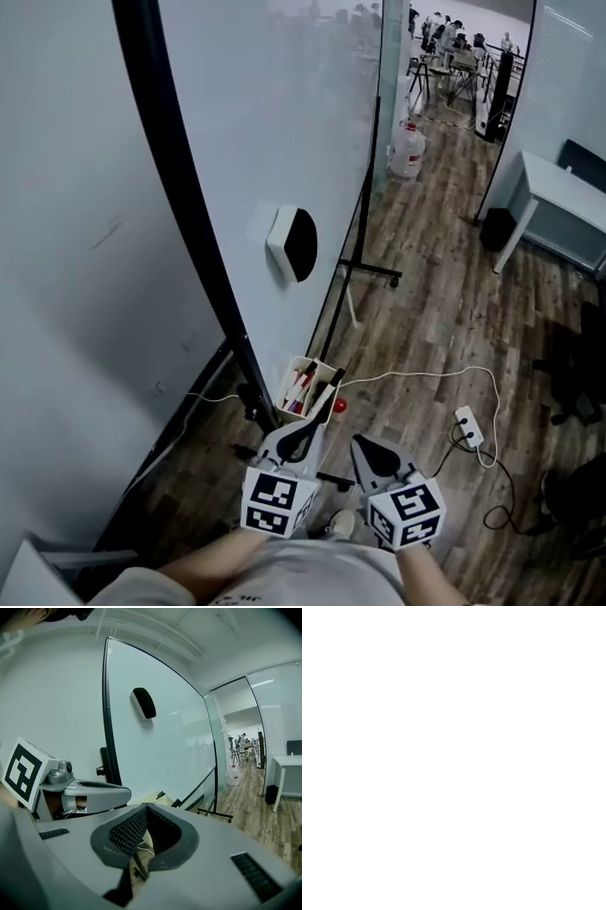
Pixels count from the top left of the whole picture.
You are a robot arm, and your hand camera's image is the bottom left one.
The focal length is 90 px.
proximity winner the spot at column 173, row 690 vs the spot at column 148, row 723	spot at column 148, row 723
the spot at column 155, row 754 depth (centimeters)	35
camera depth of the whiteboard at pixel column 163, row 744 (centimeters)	38
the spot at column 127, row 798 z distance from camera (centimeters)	12
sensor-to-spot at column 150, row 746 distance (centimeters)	34
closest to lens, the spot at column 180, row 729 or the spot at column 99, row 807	spot at column 99, row 807
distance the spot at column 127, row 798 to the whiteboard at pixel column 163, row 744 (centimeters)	30
